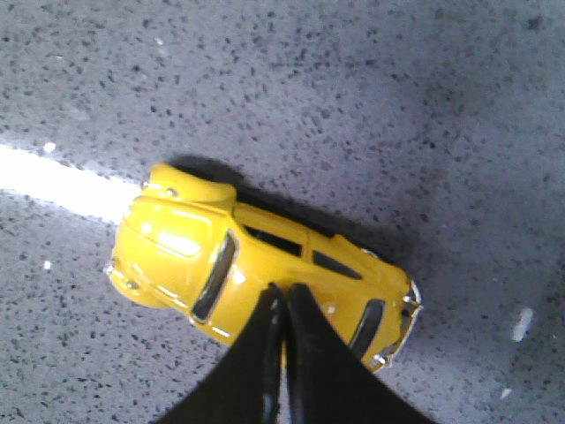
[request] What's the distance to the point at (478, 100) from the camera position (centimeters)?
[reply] approx. 15.8 centimeters
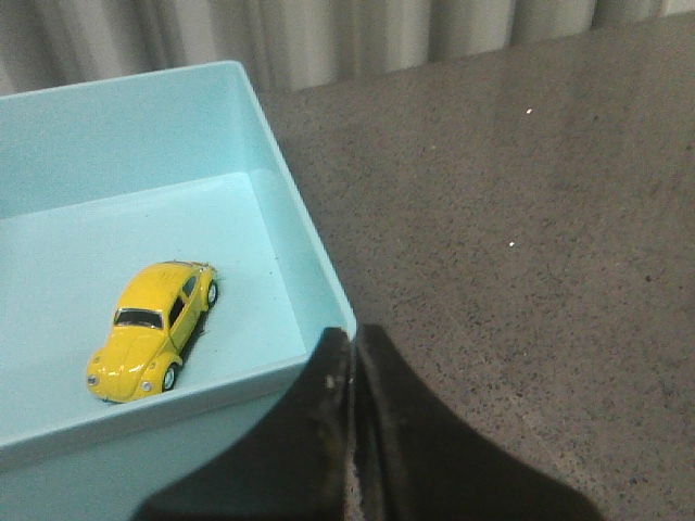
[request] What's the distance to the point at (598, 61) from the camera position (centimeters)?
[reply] approx. 69.0 centimeters
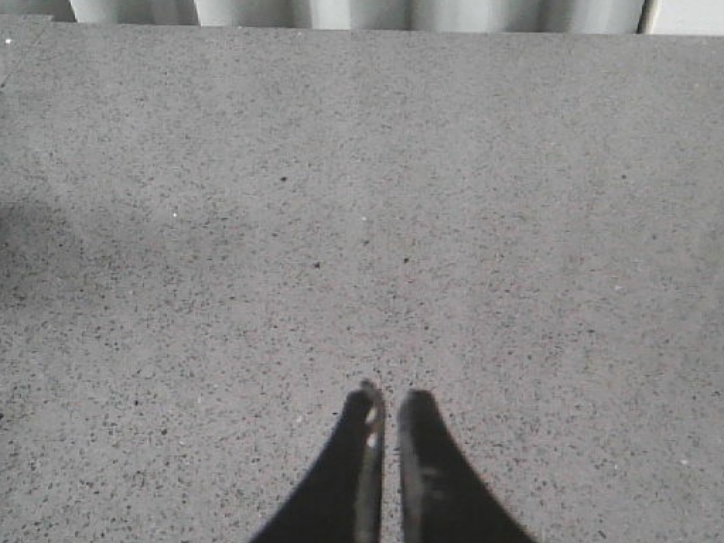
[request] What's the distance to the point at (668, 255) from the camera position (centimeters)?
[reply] approx. 45.6 centimeters
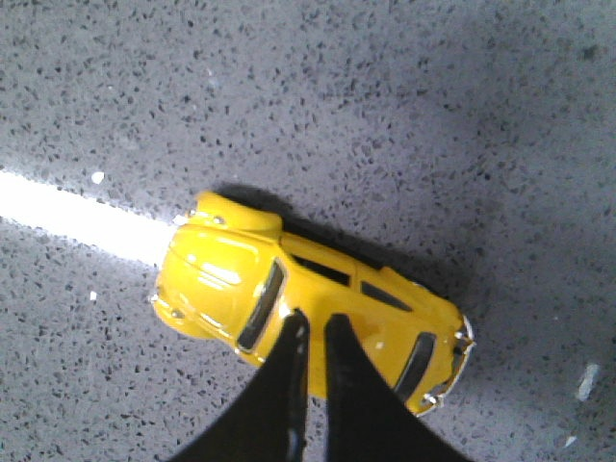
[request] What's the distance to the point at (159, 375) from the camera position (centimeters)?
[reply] approx. 17.4 centimeters
